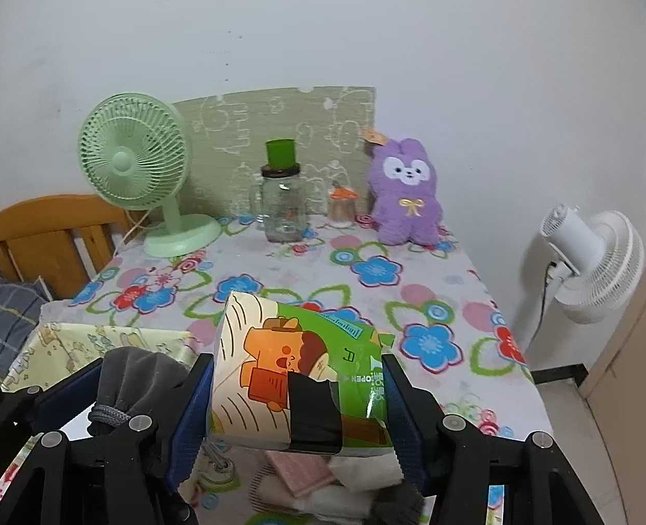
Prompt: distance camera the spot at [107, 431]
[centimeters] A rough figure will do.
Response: 10

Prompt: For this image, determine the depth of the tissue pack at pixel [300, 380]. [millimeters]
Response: 96

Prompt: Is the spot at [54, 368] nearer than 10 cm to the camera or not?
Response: nope

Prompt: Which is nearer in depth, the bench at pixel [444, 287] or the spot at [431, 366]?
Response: spot at [431, 366]

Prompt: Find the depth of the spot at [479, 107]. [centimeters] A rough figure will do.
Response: 58

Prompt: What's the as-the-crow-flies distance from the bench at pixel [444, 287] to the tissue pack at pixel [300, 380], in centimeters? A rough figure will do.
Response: 42

